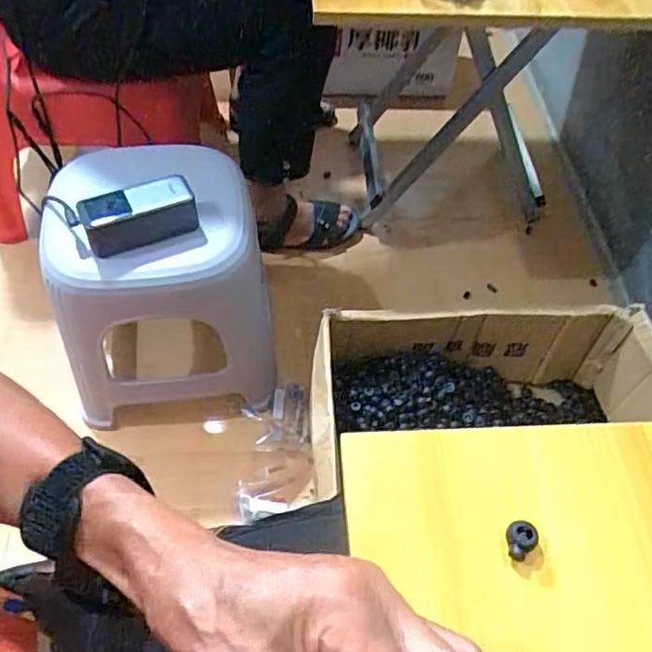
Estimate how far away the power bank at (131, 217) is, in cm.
70.2
